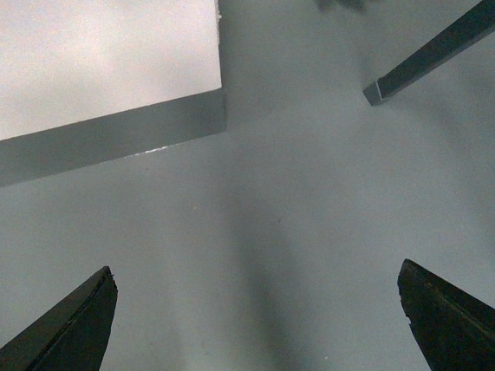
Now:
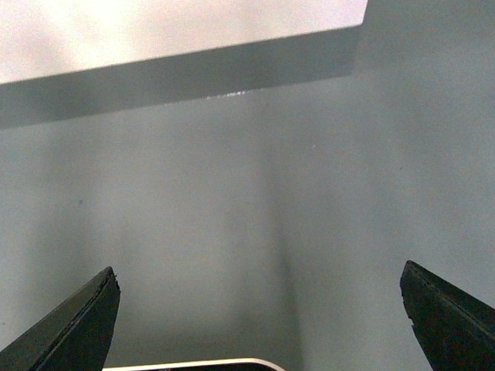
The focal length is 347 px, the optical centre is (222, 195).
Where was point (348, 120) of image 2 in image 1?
[225, 177]
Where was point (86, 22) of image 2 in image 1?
out of view
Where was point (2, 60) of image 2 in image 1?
out of view
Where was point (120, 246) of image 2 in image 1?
out of view
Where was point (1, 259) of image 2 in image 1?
out of view
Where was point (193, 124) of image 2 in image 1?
[68, 198]
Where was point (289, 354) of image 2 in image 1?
out of view
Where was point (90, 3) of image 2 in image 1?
out of view
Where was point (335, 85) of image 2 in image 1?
[210, 143]
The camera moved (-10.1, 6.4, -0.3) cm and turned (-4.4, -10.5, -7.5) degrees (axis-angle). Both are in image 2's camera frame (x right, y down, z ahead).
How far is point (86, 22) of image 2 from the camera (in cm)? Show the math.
Match in image 1: out of view, so can't triangulate
Estimated depth ~ 52.9 cm
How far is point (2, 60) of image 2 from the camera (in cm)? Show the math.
Match in image 1: out of view, so can't triangulate
Estimated depth ~ 57.8 cm
